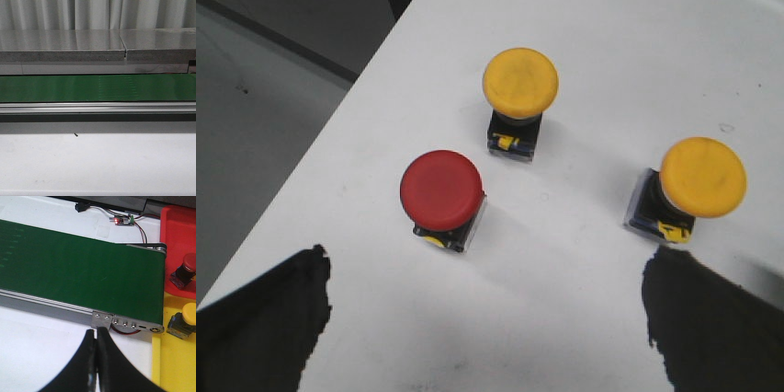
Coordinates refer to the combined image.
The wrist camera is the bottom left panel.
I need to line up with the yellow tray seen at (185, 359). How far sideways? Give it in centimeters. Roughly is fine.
right by 15 centimeters

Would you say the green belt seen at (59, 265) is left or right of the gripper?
left

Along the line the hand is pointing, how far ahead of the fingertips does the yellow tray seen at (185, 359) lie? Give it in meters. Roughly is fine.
0.19 meters

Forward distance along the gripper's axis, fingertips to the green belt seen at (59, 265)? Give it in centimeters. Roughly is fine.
25 centimeters

